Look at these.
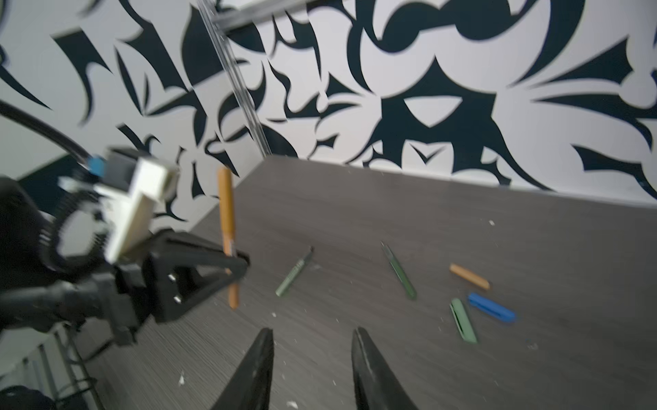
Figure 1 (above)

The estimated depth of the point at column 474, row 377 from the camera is 300 mm.
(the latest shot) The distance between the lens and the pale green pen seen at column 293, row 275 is 477 mm.
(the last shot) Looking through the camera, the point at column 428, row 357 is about 327 mm away.
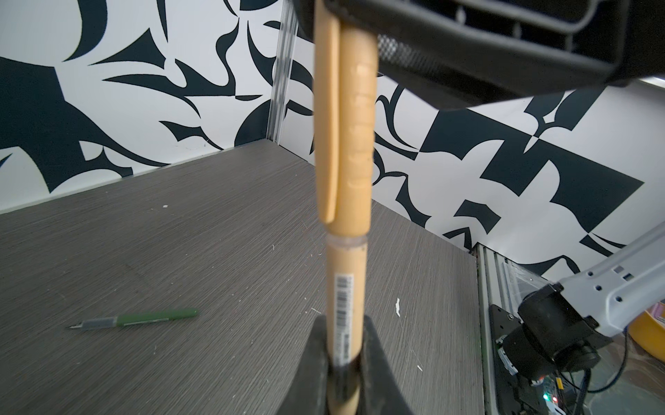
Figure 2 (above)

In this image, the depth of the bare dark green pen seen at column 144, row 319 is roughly 279 mm.
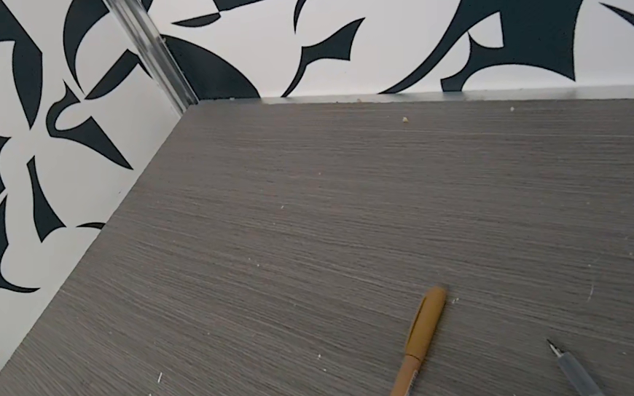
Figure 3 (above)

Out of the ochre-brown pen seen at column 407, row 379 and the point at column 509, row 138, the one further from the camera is the point at column 509, row 138.
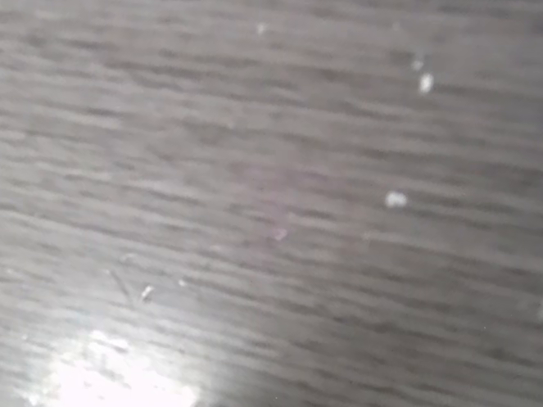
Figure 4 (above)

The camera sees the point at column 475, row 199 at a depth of 76 mm.
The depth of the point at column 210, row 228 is 82 mm.
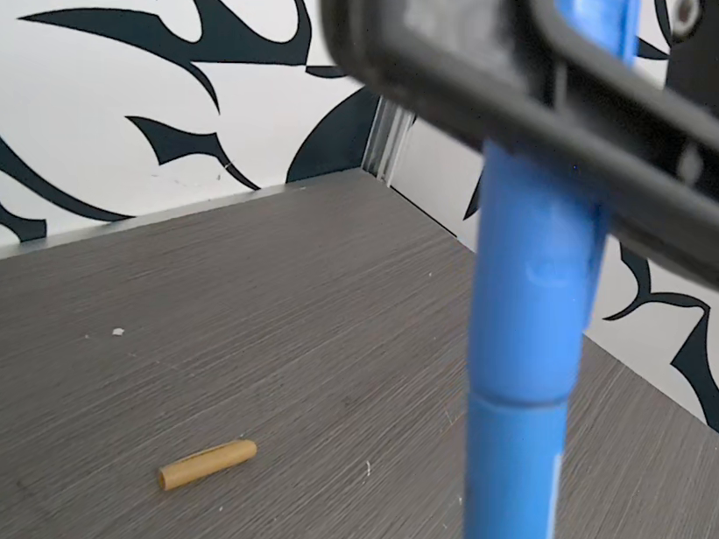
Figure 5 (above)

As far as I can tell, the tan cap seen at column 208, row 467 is 407 mm from the camera.
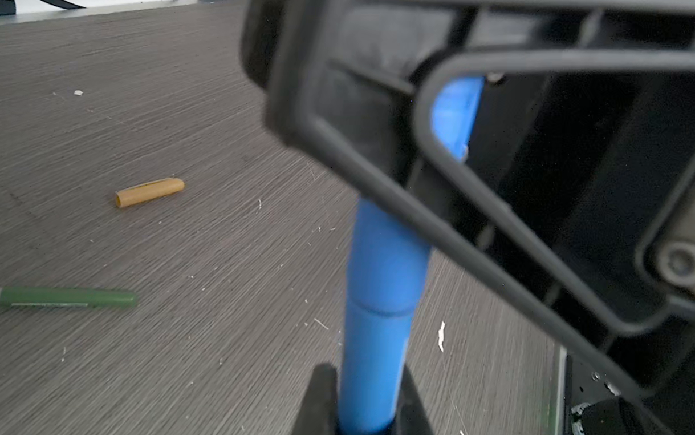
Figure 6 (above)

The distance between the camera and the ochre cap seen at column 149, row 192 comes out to 357 mm.
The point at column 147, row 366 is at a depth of 297 mm.
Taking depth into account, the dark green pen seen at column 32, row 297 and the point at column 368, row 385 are 301 mm apart.
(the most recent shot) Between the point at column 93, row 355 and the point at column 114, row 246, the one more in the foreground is the point at column 93, row 355.
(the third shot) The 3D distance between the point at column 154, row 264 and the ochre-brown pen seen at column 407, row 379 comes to 321 mm.
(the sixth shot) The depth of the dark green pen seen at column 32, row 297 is 275 mm.
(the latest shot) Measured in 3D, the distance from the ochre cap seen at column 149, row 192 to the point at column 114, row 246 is 53 mm.
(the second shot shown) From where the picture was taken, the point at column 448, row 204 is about 657 mm away.
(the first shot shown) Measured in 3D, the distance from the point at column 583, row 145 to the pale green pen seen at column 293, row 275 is 589 mm.
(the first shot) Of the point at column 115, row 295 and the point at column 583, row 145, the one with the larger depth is the point at column 583, row 145.
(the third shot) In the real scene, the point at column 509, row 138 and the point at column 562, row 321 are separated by 177 mm, point to point.
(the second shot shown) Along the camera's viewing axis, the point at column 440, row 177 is 640 mm out.
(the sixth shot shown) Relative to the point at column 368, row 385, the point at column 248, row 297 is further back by 292 mm.
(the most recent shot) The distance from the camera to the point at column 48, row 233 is 310 mm.
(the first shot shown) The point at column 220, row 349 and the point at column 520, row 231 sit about 584 mm from each other.
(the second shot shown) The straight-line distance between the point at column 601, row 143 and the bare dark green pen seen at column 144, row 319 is 835 mm.
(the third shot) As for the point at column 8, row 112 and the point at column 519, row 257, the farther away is the point at column 8, row 112.
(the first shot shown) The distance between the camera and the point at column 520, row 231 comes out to 423 mm.
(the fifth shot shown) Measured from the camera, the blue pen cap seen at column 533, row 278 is 53 mm away.
